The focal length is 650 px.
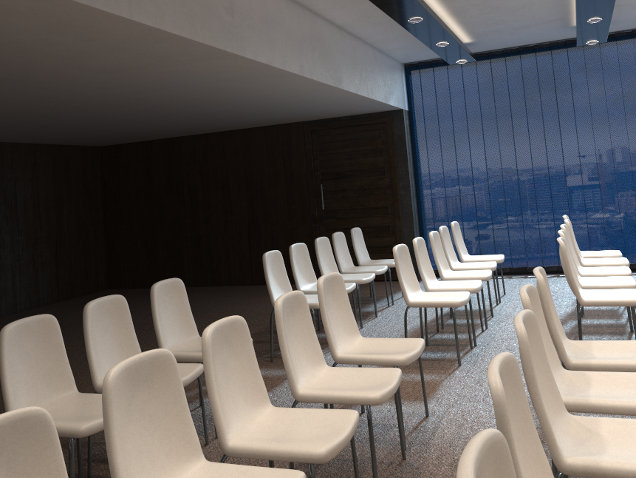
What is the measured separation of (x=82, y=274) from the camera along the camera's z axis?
35.6 ft

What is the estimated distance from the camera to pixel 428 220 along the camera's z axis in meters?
9.46

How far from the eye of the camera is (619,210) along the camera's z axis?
8473 mm

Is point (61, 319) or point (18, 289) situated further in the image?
point (18, 289)

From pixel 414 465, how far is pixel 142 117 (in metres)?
5.71

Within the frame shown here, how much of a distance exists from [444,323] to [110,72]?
3.91m

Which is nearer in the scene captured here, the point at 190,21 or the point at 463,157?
the point at 190,21

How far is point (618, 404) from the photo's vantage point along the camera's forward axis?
271cm

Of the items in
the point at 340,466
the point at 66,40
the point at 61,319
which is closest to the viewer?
the point at 340,466

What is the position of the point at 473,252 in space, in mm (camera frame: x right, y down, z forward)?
(2202, 183, 9271)

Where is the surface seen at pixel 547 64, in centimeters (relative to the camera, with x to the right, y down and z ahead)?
(316, -238, 860)

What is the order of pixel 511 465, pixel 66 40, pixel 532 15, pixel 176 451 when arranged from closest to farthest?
pixel 511 465
pixel 176 451
pixel 66 40
pixel 532 15

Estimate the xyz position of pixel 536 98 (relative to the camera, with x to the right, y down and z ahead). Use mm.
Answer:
(3019, -1925, 8715)

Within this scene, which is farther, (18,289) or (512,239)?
(18,289)

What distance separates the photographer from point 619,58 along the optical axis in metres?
8.23

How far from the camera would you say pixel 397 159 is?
930 centimetres

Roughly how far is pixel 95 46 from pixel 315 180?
5.92 m

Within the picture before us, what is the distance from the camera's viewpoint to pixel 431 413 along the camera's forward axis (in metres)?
4.17

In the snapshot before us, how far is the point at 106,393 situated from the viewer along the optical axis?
2.16 meters

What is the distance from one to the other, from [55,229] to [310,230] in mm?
4022

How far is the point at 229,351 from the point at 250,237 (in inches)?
293

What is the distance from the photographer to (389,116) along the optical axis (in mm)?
9267

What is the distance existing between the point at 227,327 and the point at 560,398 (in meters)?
1.37
